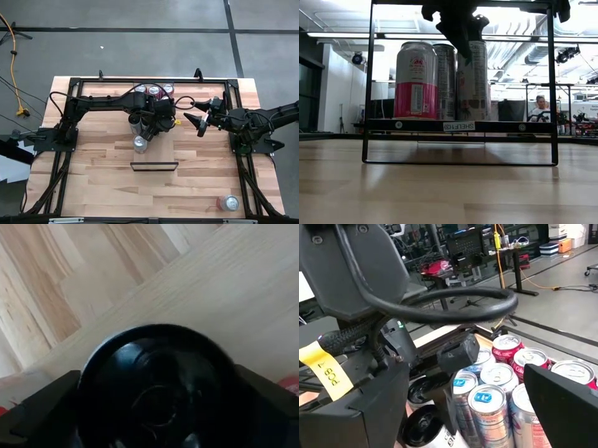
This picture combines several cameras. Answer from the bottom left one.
Input: how far away is the black can @ (157, 395) from the camera in this shot
Tell me briefly.
Output: About 8.9 centimeters from the camera.
Input: What distance is the spot at (204, 320) from the camera at? Tell me briefly.
Output: Roughly 23.6 centimeters.
Input: What depth would a depth sensor at the camera report for the spot at (57, 356)? Tell me briefly.
Output: 25.3 centimeters from the camera.
Input: How far off is the black can @ (157, 395) from the spot at (22, 346)? Tell me briefly.
Output: Best guess: 26.6 centimeters.
Input: Need depth of the spot at (22, 346) from the camera. Answer in a sentence.
Output: The spot at (22, 346) sits about 30.5 centimeters away.
Input: Quick sanity check: the spot at (141, 390) more than 20 centimeters out from the camera?
Output: Nope
Input: Are the camera and the spot at (89, 274) more than 10 centimeters apart?
Output: Yep
